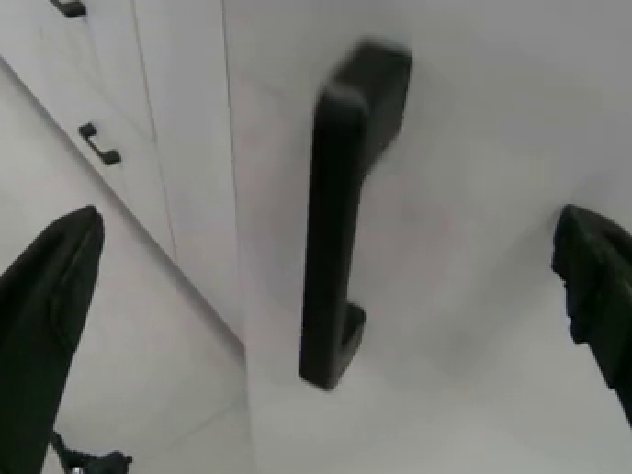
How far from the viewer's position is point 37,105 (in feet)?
4.049

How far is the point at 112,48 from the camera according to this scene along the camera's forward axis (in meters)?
0.666

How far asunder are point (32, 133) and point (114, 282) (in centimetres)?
44.0

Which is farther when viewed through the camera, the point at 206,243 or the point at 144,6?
the point at 206,243

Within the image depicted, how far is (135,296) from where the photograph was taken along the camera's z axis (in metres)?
0.926

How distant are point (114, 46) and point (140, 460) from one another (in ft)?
1.674

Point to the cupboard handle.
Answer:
(342, 214)

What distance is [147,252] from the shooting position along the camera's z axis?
984 millimetres

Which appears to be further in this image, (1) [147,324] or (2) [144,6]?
(1) [147,324]

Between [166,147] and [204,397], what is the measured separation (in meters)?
0.349

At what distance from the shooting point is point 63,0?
74.4 centimetres

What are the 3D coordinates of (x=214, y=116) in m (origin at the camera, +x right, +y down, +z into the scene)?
(-0.092, -0.107, 0.530)

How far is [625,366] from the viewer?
0.101m

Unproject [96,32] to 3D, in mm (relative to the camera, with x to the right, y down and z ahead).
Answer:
(-258, -240, 688)

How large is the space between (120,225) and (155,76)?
48.3 centimetres

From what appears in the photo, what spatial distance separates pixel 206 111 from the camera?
0.539 m

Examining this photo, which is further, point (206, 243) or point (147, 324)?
point (147, 324)

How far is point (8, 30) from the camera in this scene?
1.056 meters
